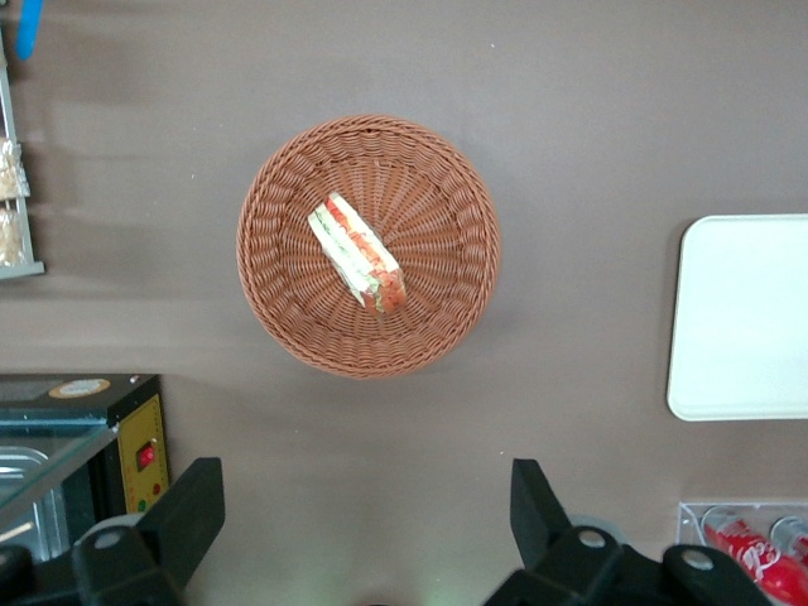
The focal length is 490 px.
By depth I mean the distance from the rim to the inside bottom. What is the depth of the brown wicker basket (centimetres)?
about 4.3 cm
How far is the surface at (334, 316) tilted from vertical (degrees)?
about 89°
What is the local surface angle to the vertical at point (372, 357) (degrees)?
about 34°
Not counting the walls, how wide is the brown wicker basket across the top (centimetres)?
about 27.3 cm
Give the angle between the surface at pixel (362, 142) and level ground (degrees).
about 59°
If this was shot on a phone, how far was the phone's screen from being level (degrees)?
about 11°
